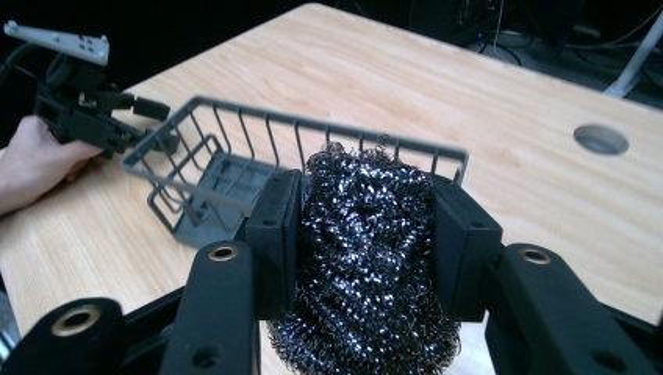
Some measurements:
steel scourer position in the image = [368, 258]
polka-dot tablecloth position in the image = Polka-dot tablecloth not found.
